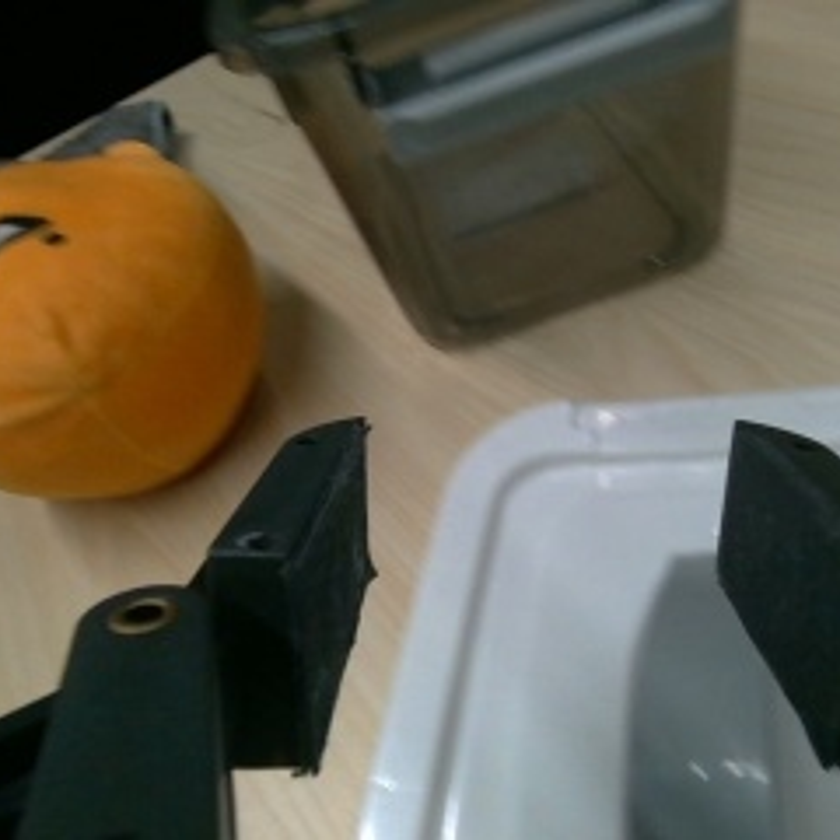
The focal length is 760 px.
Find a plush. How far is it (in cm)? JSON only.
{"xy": [71, 365], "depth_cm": 21.6}
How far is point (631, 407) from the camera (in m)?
0.239
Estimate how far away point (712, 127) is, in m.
0.240
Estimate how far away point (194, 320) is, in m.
0.237
